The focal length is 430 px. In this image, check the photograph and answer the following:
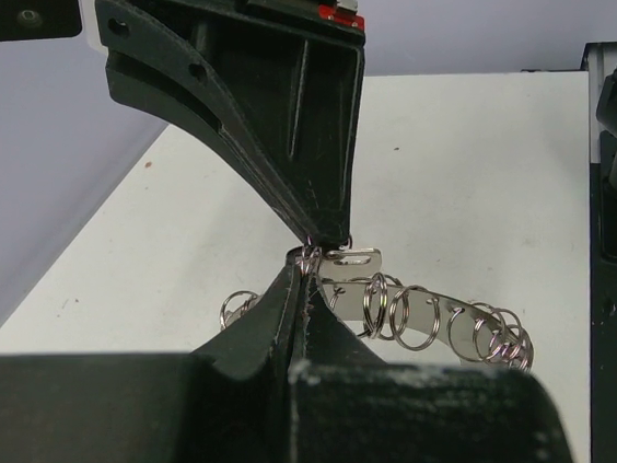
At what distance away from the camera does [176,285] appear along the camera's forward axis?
56.9 cm

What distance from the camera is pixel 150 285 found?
0.583 metres

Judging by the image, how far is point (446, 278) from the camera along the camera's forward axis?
0.467m

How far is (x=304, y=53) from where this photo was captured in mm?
158

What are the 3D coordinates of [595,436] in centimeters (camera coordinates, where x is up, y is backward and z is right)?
(-16.5, -34.0, 23.2)

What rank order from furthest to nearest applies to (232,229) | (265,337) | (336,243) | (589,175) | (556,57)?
(556,57) → (232,229) → (589,175) → (336,243) → (265,337)

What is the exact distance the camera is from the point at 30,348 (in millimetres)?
571

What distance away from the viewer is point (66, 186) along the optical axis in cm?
70.1

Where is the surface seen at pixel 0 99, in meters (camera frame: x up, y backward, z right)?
(0.183, -0.594, -0.426)

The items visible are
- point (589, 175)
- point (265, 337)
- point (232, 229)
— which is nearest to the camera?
point (265, 337)

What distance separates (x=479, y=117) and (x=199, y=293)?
1.507 ft

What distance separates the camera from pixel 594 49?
63.8cm

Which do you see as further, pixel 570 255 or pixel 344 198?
pixel 570 255

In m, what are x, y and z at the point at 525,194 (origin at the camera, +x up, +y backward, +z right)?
(0.044, -0.508, 0.260)

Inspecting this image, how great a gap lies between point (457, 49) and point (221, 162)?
0.440 m

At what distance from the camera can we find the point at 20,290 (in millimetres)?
645

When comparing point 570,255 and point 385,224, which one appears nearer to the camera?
point 570,255

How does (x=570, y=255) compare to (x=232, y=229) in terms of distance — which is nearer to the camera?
(x=570, y=255)

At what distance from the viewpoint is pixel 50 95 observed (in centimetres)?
65.9

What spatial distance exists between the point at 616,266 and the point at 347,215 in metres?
0.397

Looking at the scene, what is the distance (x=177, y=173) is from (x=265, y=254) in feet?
0.879

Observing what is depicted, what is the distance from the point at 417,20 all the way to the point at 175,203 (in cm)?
49.3
